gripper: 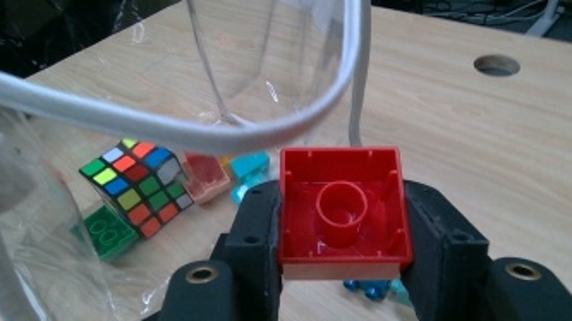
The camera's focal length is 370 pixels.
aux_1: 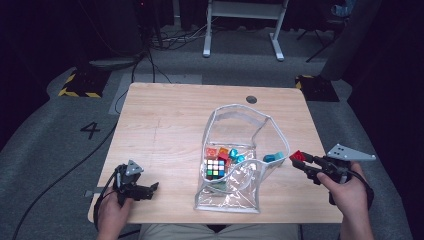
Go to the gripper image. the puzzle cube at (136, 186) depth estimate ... 28 cm
